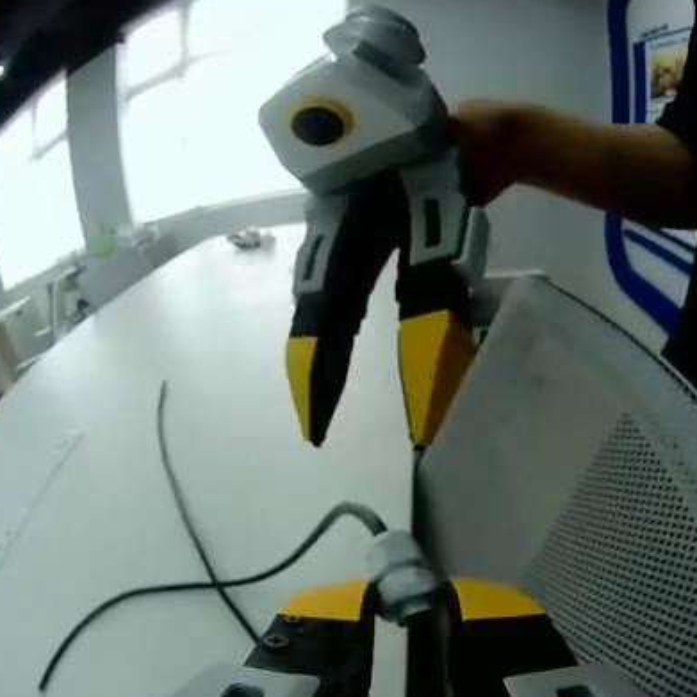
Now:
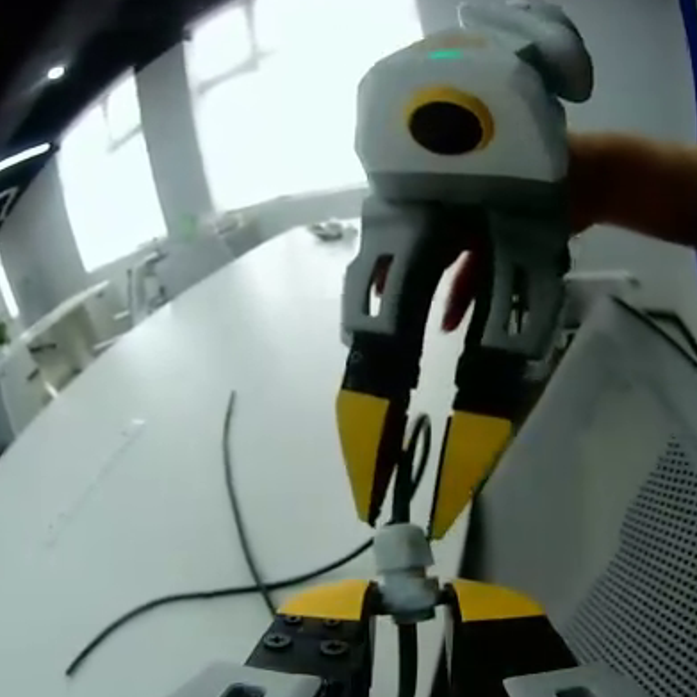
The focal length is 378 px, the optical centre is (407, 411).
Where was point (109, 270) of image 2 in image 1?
[28, 286]
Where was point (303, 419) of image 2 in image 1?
[240, 418]
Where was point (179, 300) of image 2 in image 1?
[103, 311]
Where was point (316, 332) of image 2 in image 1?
[243, 336]
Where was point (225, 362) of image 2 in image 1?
[155, 370]
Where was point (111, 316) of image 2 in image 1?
[31, 334]
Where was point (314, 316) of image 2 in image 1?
[239, 322]
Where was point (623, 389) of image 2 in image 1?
[544, 354]
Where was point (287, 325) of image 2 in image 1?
[214, 331]
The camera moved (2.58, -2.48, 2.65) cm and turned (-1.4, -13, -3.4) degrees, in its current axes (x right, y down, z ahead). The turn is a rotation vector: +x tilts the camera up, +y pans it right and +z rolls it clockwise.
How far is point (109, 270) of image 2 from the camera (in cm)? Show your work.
In image 1: (28, 286)
Lens distortion: too large to triangulate
Estimated depth ≈ 249.3 cm
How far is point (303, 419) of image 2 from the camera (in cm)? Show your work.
In image 1: (240, 418)
Lens distortion: too large to triangulate
Estimated depth ≈ 50.7 cm
